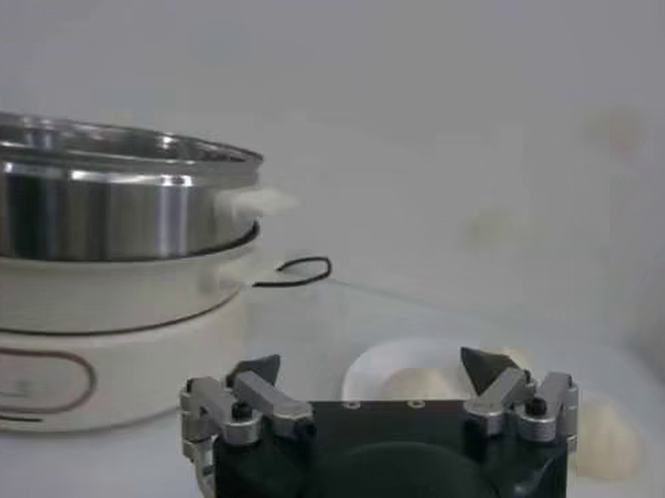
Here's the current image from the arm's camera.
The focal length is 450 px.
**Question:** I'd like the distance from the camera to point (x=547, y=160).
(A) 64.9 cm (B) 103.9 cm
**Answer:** A

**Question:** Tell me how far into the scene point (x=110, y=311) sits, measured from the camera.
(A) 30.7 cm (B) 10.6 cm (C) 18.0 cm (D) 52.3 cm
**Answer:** A

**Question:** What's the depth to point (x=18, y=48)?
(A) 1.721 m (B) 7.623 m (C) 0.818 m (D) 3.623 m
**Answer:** C

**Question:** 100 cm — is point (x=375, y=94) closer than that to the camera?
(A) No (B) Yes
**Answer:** B

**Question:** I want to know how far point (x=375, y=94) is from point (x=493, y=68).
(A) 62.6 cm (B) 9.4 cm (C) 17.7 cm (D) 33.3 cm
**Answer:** C

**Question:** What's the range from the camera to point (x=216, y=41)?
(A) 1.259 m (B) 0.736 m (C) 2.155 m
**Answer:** B

